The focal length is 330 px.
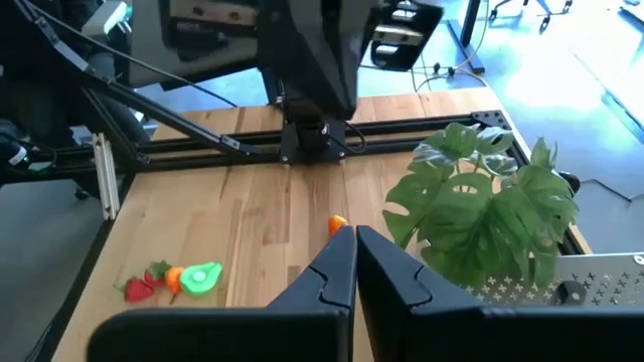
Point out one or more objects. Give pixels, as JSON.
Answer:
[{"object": "orange fruit", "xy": [337, 223]}]

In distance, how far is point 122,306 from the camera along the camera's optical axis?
1.537 ft

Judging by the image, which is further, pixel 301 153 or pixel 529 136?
pixel 529 136

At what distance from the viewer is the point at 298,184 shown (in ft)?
1.954

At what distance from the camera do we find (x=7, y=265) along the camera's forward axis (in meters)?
1.467

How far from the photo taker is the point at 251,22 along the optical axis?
0.199m

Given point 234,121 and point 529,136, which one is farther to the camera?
point 529,136

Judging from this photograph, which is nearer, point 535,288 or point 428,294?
point 428,294

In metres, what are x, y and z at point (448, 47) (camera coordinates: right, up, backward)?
(0.892, 0.992, -2.408)

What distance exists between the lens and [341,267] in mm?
73

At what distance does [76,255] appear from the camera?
147.3 cm

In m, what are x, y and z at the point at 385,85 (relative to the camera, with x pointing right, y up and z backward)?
(0.376, 0.621, -2.123)

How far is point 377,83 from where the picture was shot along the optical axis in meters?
2.137

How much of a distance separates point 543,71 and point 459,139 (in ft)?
7.801

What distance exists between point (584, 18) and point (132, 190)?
3385 mm

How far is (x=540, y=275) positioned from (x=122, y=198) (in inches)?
25.89

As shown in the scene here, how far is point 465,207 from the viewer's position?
11.61 inches

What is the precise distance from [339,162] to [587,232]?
1.382m
